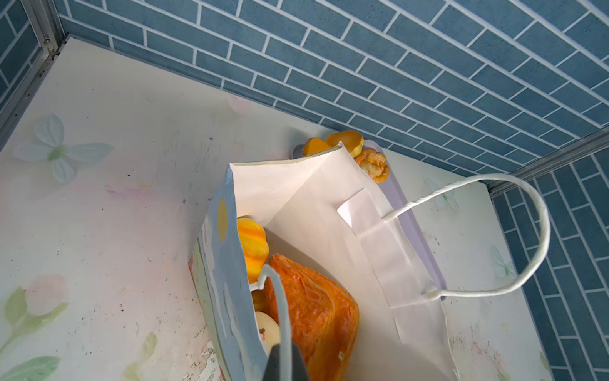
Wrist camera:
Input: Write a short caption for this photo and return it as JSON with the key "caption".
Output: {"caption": "An open paper bag holding bread-like items on a floral surface by a blue tiled wall"}
Input: Say which is more distant from the camera: the orange-brown loaf at (x=317, y=313) or the spot at pixel (x=89, y=65).
Output: Farther: the spot at pixel (x=89, y=65)
Input: Estimate the distance between the camera and the spot at pixel (x=327, y=91). [cm] Roughly is fine.
Output: 60 cm.
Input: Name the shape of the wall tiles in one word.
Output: Rectangular
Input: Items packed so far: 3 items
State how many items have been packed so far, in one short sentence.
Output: So far, 3 items have been packed.
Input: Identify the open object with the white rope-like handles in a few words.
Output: A paper gift bag
Input: Report the point-to-point distance between the orange-brown loaf at (x=317, y=313) and the spot at pixel (x=592, y=123). [cm] Roughly is fine.
Output: Around 87 cm, point to point.
